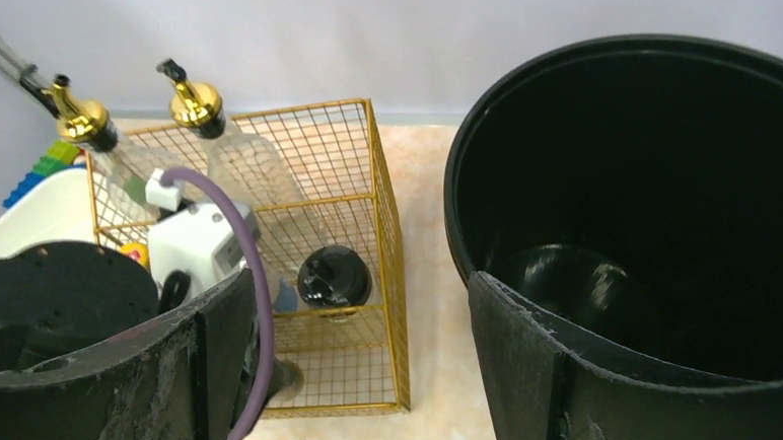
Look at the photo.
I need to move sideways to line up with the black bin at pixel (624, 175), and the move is 22.6 centimetres to the right.
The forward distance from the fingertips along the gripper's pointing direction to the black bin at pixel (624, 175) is 19.6 centimetres.
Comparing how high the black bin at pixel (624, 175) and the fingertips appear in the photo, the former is higher.
